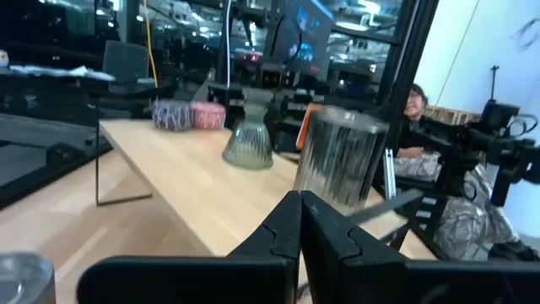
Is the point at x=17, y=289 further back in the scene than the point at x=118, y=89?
No.
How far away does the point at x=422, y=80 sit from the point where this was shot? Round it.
350 cm.
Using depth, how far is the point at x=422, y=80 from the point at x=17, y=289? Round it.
406 cm.
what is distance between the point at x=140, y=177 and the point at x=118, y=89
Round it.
209 cm.
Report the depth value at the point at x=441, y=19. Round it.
335 cm.
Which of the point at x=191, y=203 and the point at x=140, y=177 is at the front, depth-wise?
The point at x=191, y=203.
